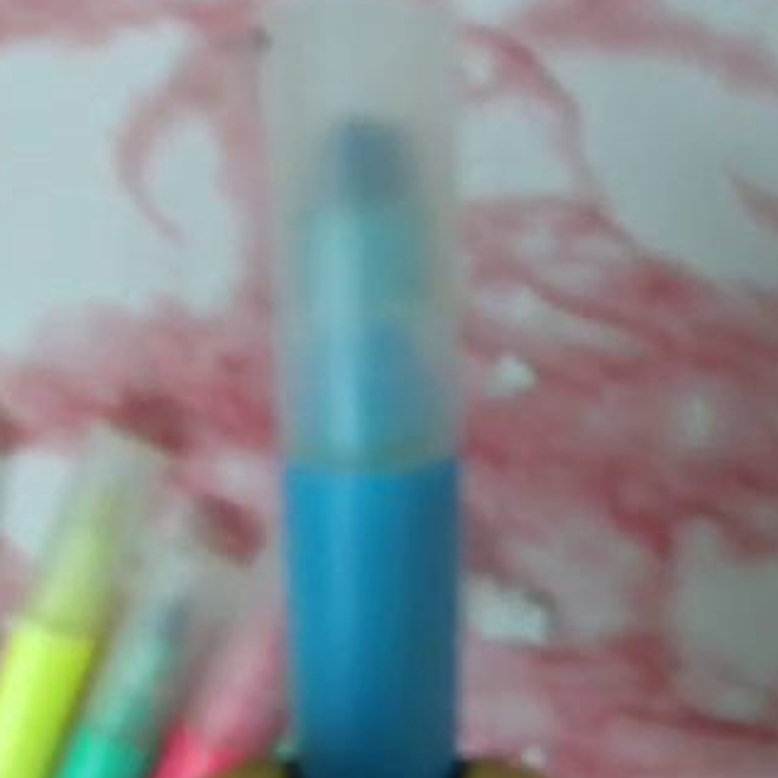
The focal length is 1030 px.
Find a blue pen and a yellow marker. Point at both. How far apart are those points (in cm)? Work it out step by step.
Blue pen: at (358, 64), depth ~ 7.6 cm
Yellow marker: at (59, 627), depth ~ 16.0 cm
Gap across the image ~ 8.8 cm
Depth gap = 16.0 - 7.6 = 8.4 cm
Distance = sqrt(gap across the image**2 + depth gap**2) = sqrt(8.8**2 + 8.4**2) = 12.2 cm
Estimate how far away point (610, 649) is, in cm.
14.6
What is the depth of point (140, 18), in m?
0.19
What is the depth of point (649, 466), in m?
0.15
